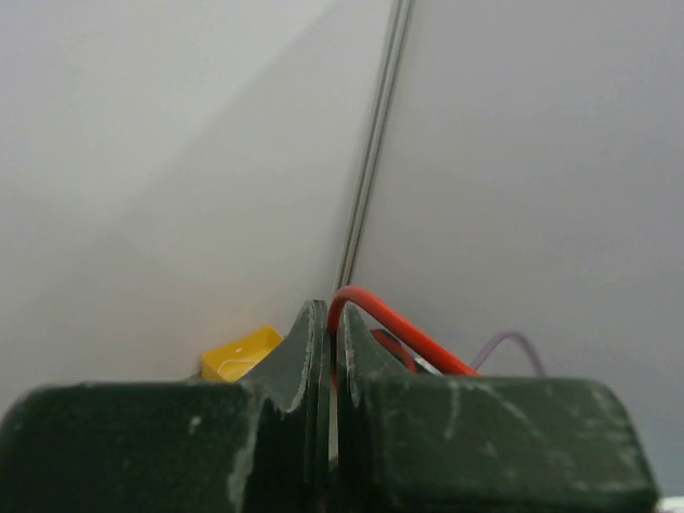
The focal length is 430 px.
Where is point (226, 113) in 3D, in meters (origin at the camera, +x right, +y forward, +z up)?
(-0.188, 0.690, 0.232)

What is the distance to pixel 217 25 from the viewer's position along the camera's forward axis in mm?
619

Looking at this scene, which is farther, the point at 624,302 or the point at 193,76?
the point at 624,302

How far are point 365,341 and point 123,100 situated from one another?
611 millimetres

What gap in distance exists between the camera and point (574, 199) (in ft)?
2.29

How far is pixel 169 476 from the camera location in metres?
0.03

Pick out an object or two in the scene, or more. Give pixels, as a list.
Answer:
- red cable (400, 322)

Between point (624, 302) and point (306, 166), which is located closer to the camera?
point (624, 302)

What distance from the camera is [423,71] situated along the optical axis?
2.780 feet

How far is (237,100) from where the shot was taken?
0.69 m

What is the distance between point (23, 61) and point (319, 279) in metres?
0.71

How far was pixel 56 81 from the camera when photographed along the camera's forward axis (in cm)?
51.6

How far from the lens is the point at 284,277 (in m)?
0.97

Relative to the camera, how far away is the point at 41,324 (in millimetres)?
631

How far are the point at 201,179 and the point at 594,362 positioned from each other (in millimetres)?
741

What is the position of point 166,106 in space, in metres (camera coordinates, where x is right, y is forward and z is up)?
(-0.257, 0.619, 0.220)

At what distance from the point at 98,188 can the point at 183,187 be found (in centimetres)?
12.8

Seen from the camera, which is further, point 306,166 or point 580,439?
point 306,166
